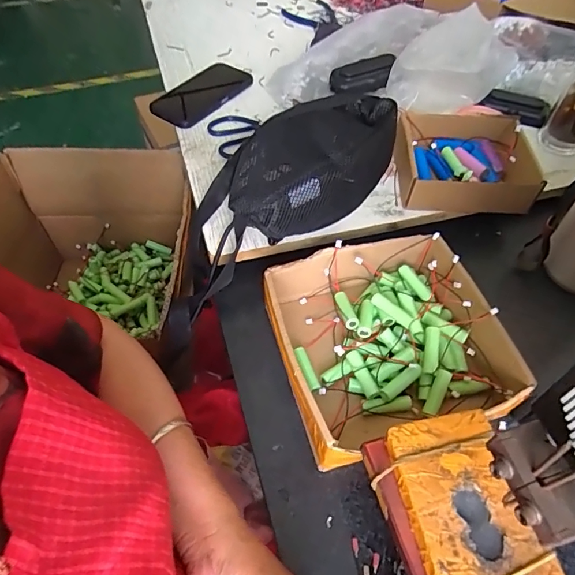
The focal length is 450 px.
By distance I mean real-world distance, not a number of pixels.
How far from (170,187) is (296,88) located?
26.1cm

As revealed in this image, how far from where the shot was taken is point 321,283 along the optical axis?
51.8 cm

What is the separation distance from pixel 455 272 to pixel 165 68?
599 millimetres

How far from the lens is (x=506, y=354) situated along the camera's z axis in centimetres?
41.9

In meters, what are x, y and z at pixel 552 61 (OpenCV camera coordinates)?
(0.417, -0.356, 0.706)

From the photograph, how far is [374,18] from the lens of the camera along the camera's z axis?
792 mm

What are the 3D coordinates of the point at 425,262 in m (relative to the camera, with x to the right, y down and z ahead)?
(0.160, -0.028, 0.521)

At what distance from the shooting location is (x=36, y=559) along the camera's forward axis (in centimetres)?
19.3

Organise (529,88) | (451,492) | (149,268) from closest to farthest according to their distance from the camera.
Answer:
(451,492), (529,88), (149,268)

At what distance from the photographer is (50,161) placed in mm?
714

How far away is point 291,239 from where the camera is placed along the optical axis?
53.3 cm

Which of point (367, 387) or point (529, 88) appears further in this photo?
point (529, 88)

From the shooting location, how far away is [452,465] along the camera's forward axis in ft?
1.06

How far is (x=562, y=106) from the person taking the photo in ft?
2.11

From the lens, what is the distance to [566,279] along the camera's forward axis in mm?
531

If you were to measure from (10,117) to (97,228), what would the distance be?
180.3 centimetres

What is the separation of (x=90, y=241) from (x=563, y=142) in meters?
0.80

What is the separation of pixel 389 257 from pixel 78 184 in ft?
1.78

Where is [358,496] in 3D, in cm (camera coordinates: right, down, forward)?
(6.4, 18.7, 40.1)

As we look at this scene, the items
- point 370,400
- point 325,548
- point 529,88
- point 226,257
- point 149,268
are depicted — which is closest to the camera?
point 325,548

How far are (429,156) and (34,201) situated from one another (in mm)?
647

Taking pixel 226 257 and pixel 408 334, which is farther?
pixel 226 257
